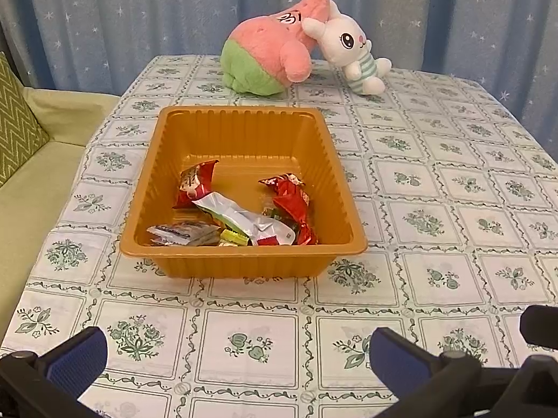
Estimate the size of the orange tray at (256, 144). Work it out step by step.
Physical span ~ 21.3 cm
Opposite edges: (135, 192), (349, 192)
Span in the image = 349 - 135 = 214 px
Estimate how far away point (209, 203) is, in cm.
43.8
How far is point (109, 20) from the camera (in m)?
1.071
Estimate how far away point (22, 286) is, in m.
0.826
